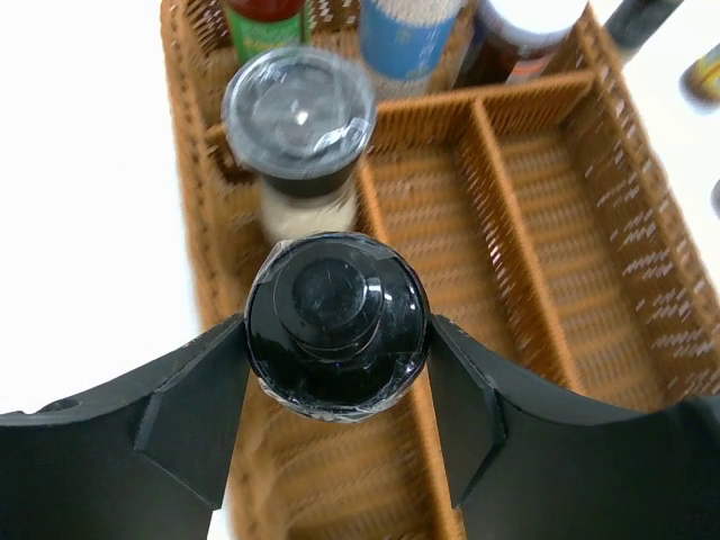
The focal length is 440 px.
Out of the wicker tray and the black-capped shaker, which one is the farther away?

It would be the wicker tray.

From the black-capped shaker seen at (x=339, y=324), how far is the wicker tray seen at (x=563, y=225)?

26.0cm or so.

Would you mind estimating how wide the black-capped shaker is?

Around 5.6cm, I'd say.

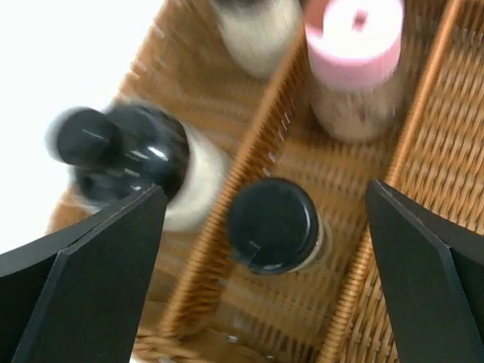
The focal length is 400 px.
Out of the wicker tray and the black-capped bottle, which one is the farther away?

It would be the wicker tray.

From the wicker tray seen at (x=431, y=79), how far is the black-capped bottle seen at (x=274, y=223)?

13.1cm or so.

Would you mind estimating how wide the black-capped bottle is?

Around 4.2cm, I'd say.

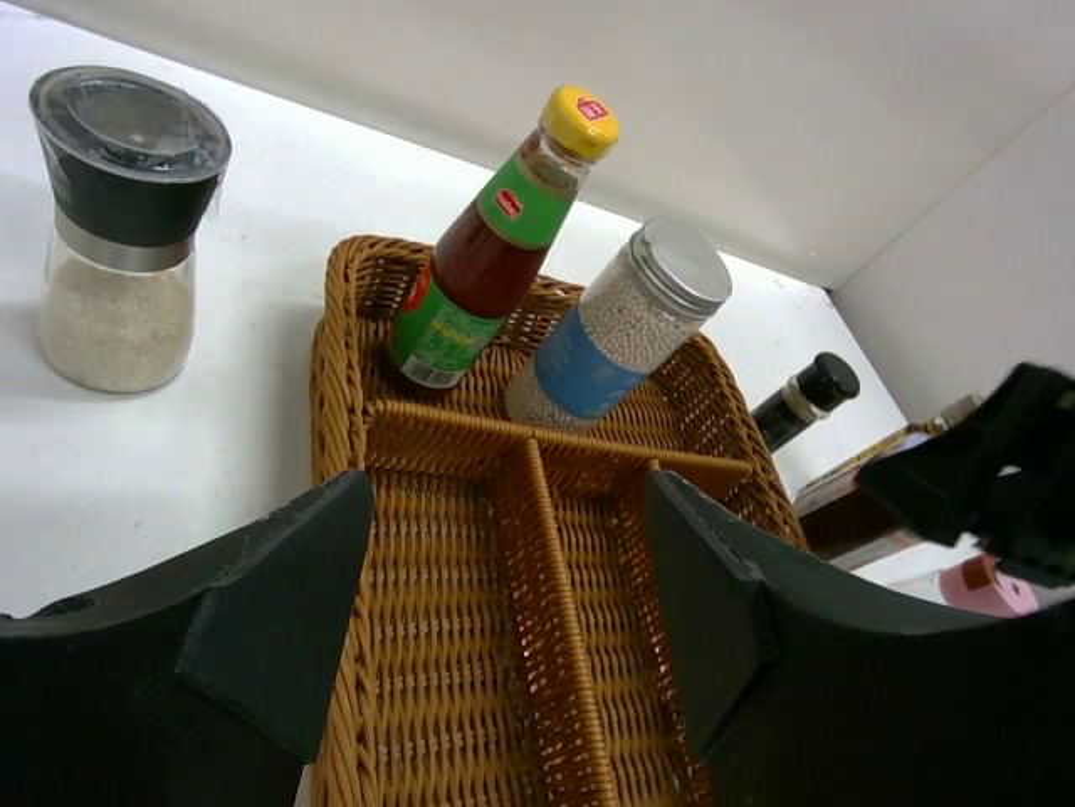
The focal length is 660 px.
Out of the jar and the grinder, which one is the farther away?

It would be the jar.

From the tray seen at (x=504, y=673), how far is the grinder seen at (x=118, y=253)?

24.7cm or so.

Would you mind estimating how wide the sauce bottle is?

Around 4.5cm, I'd say.

